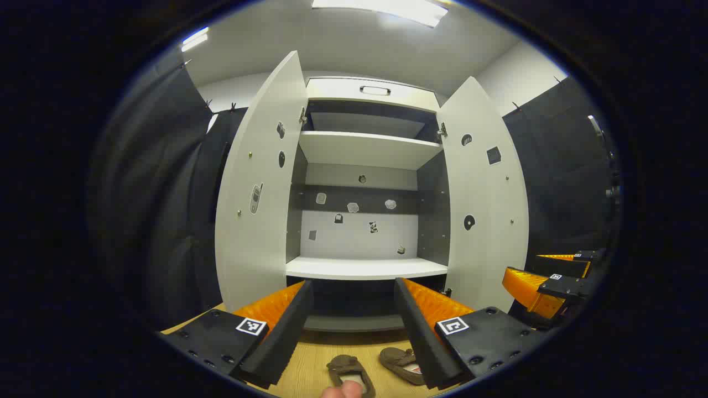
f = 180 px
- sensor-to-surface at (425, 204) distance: 68.2 centimetres
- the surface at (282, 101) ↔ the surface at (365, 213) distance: 57.7 centimetres
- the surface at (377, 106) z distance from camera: 57.2 centimetres
